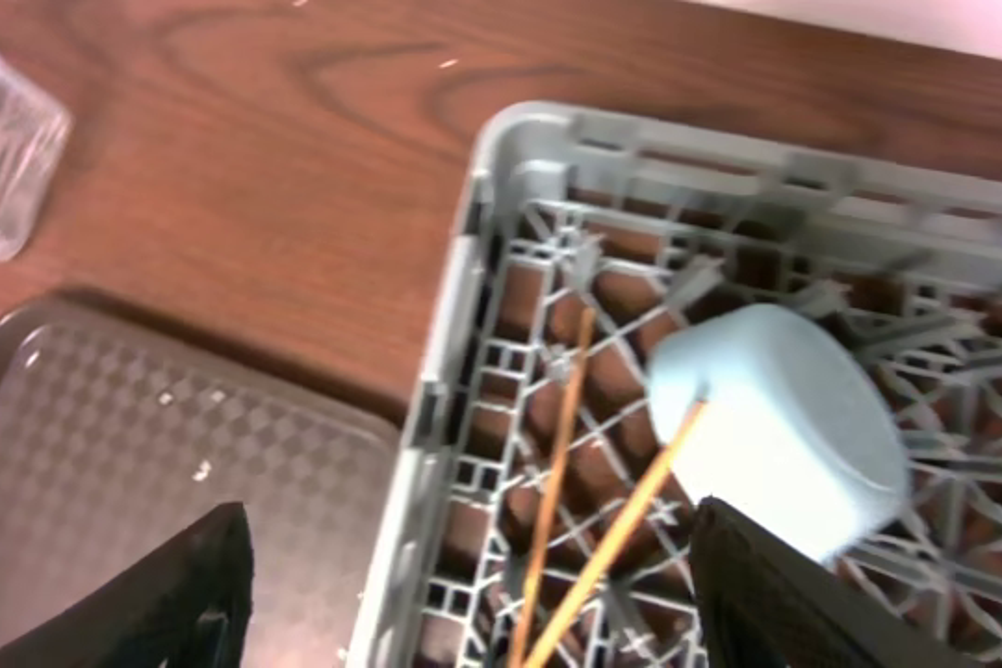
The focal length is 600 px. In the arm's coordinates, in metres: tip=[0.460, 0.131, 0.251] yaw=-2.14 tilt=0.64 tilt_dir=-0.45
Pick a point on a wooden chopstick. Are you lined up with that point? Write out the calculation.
Wooden chopstick: pixel (565, 429)
Going straight down, the gripper lands at: (517, 484)
Offset right in the picture ~ 0.025 m
Offset up in the picture ~ 0.029 m
Picture right, in the arm's axes = (cos(yaw), sin(yaw)) = (cos(-2.14), sin(-2.14)) = (-0.539, -0.842)
Picture up, in the arm's axes = (-sin(yaw), cos(yaw)) = (0.842, -0.539)
Move = offset right * picture right + offset up * picture up = 0.025 * (-0.539, -0.842) + 0.029 * (0.842, -0.539) = (0.011, -0.037) m
Goal = tip + move = (0.460, 0.131) + (0.011, -0.037) = (0.471, 0.094) m
Distance to move = sqrt(0.011**2 + (-0.037)**2) = 0.039 m
Lined up (within 0.02 m)? 0.039 >= 0.02, so no
